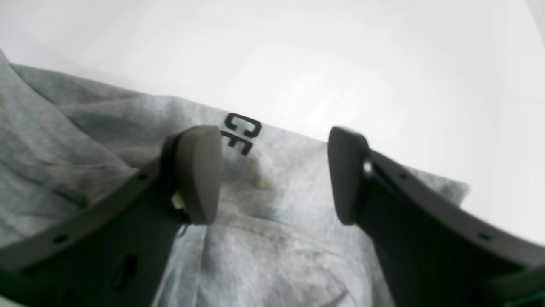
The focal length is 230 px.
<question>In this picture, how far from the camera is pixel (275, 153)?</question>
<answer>209 mm</answer>
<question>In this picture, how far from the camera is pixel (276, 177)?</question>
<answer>196 mm</answer>
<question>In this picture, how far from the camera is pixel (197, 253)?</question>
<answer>157 mm</answer>
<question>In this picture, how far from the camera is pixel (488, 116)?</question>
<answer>264 mm</answer>
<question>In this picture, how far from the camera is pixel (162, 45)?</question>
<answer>257 mm</answer>
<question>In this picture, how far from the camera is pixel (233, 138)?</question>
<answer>212 mm</answer>
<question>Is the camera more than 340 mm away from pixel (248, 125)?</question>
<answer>no</answer>
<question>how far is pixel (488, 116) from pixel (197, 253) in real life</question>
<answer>335 mm</answer>
